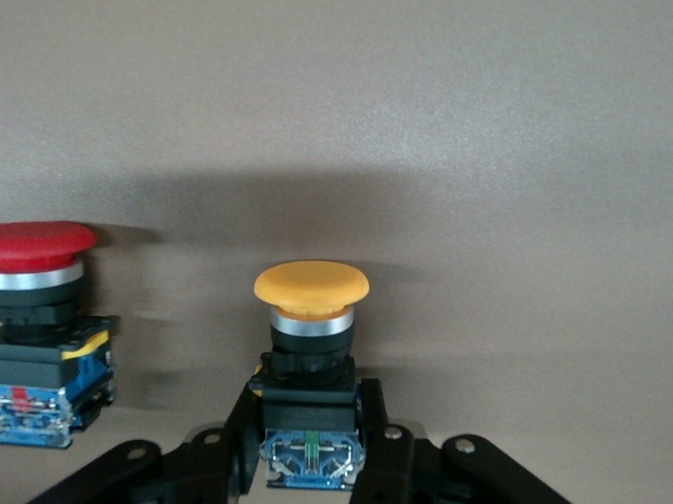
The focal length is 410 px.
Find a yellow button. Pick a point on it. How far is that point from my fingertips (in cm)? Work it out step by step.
Where the fingertips would meet: pixel (312, 401), depth ≈ 16.4 cm
Yellow button: pixel (317, 289), depth ≈ 13.2 cm
Forward = object depth − fingertip depth = 13.2 − 16.4 = -3.2 cm
Right of the fingertips ≈ 0.4 cm
Down from the fingertips ≈ -4.8 cm
Total distance = √(forward² + right² + down²) = √((-3.2)² + 0.4² + (-4.8)²) = 5.8 cm
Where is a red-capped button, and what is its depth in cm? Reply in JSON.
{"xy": [34, 247], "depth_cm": 13.5}
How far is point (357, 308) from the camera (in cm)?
16.3
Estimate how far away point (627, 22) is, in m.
0.140
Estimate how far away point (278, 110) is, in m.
0.149
